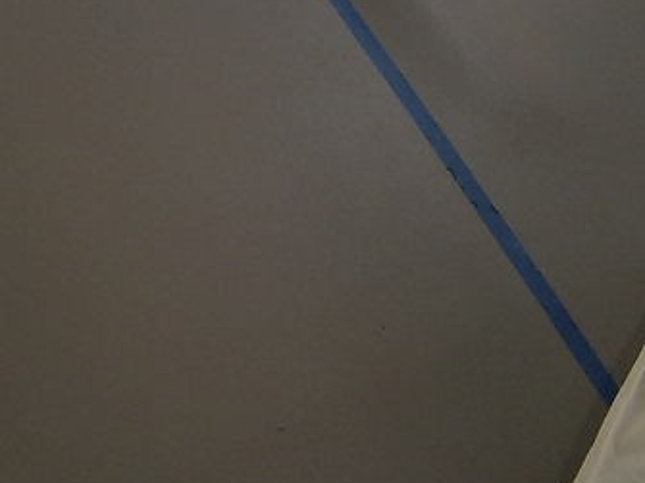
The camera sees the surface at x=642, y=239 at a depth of 46 centimetres.
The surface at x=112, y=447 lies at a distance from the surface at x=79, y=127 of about 17 centimetres.
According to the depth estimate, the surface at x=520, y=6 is 53 centimetres from the camera.
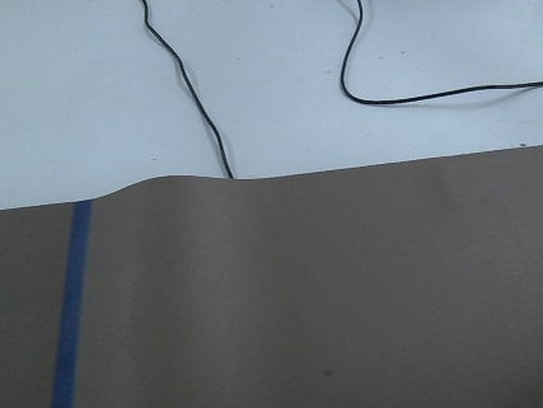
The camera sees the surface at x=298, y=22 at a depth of 59 centimetres.
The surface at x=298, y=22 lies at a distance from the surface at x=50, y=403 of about 44 centimetres.
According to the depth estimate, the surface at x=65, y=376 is 28 centimetres from the camera.
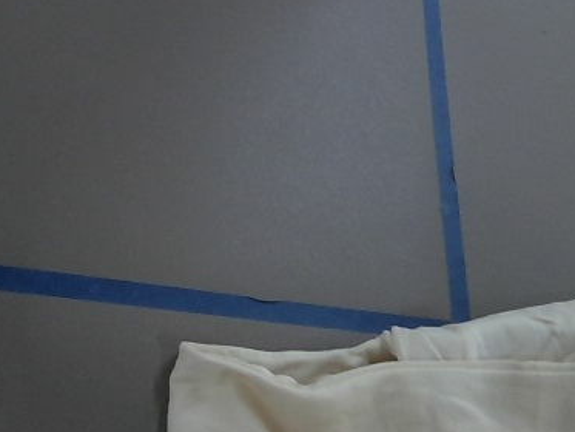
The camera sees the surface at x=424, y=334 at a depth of 31 centimetres.
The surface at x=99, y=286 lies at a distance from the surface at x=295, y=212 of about 9 centimetres.
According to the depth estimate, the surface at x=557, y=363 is 33 centimetres from the camera.
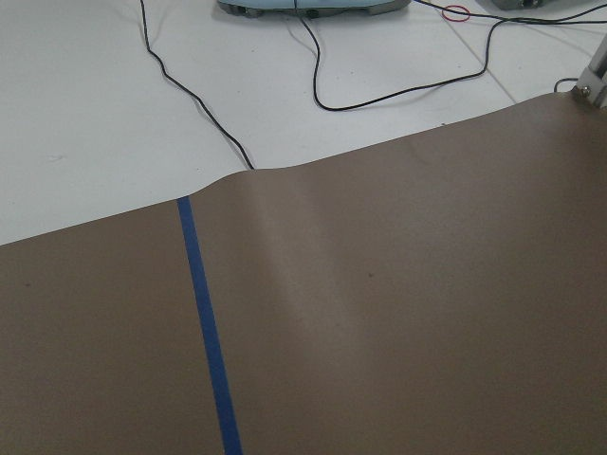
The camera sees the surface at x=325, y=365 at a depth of 28 centimetres.
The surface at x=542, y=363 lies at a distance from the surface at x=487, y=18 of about 56 centimetres.
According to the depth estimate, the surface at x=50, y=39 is 67 centimetres from the camera.
